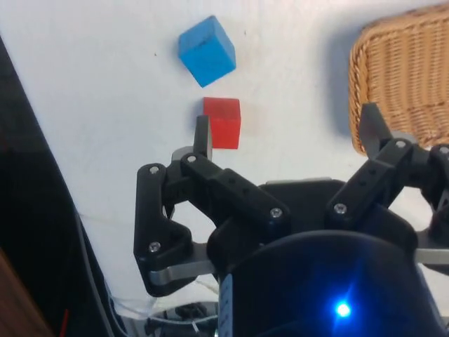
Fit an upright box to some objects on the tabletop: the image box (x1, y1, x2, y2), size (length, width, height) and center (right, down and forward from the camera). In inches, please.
1. blue cube: [178, 15, 236, 87]; [2.1, 2.0, 2.0]; [-0.7, -5.5, 19.8] in
2. red cube: [203, 98, 241, 149]; [1.9, 1.8, 2.0]; [-0.2, -2.5, 22.6] in

